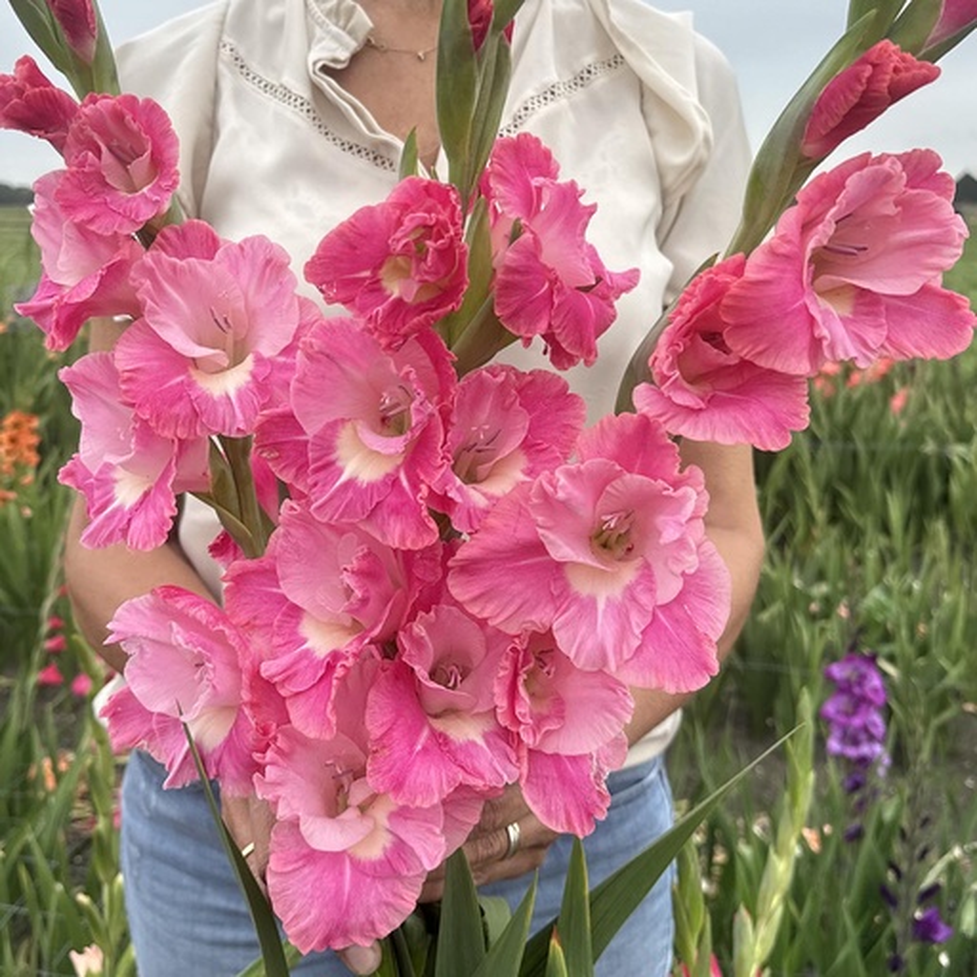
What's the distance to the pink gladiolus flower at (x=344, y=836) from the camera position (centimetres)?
89.5
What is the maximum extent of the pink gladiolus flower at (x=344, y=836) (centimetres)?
13.0
